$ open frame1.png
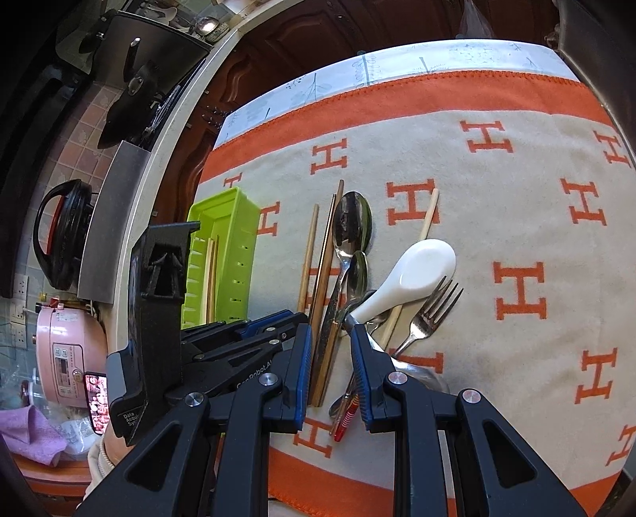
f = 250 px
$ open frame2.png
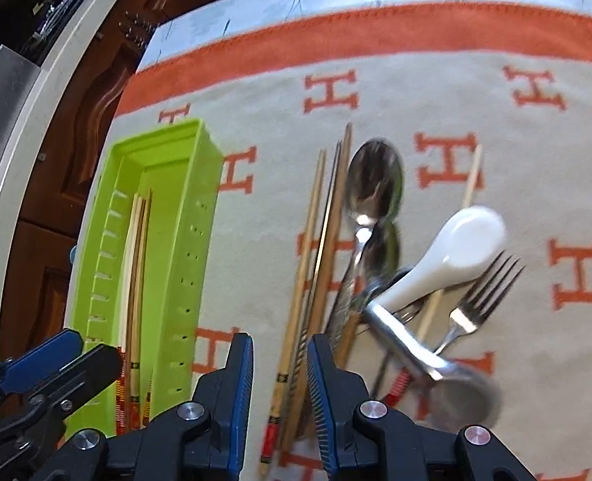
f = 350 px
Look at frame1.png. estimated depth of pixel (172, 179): 43.6cm
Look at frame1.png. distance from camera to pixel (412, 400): 6.6cm
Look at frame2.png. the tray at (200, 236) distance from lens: 25.9cm
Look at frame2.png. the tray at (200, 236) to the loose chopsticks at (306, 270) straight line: 8.8cm
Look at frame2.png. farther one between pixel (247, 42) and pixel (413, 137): pixel (247, 42)
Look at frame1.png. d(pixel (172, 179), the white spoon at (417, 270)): 53.2cm
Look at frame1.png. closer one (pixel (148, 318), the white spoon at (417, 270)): pixel (148, 318)
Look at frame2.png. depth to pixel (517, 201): 19.3cm
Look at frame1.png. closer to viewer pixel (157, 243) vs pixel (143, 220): pixel (157, 243)
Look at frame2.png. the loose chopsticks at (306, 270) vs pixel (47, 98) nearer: the loose chopsticks at (306, 270)
